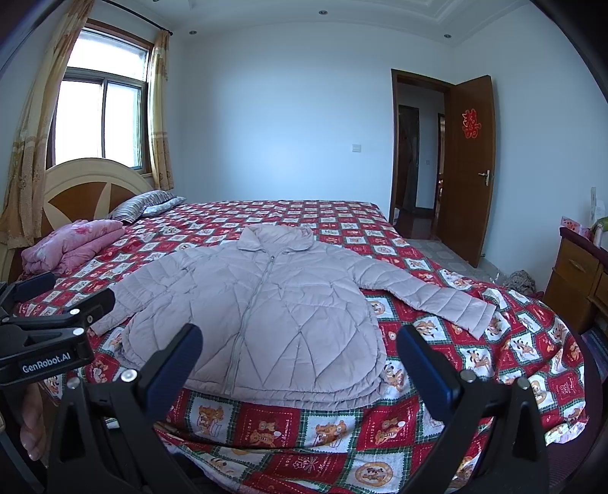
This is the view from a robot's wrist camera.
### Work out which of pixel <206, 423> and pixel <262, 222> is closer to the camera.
Pixel <206, 423>.

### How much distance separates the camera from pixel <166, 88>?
67.5 inches.

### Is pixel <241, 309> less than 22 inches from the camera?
Yes.

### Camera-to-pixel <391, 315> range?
18.0 inches.

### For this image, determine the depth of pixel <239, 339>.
14.7 inches.

